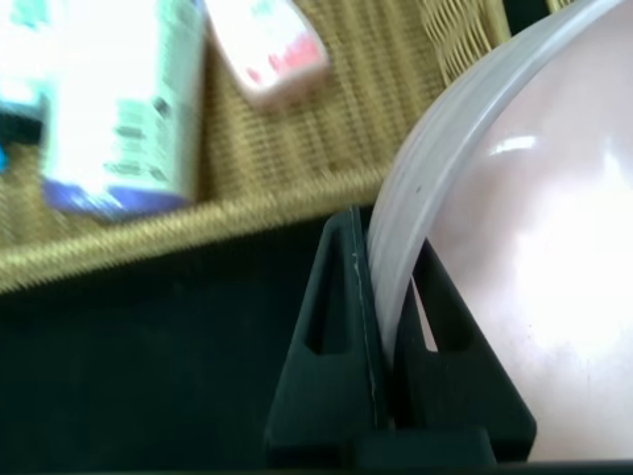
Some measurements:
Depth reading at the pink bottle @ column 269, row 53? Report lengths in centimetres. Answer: 22.3
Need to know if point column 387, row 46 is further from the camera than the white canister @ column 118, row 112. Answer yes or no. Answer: Yes.
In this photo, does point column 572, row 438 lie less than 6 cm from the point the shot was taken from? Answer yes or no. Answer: No.
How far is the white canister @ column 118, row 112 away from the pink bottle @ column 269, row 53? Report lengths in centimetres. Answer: 8.3
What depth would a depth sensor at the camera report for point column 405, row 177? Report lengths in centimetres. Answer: 9.1
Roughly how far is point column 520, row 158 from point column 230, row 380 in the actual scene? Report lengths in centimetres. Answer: 19.1
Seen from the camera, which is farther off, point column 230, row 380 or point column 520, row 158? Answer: point column 230, row 380
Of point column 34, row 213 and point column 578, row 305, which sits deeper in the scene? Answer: point column 34, row 213
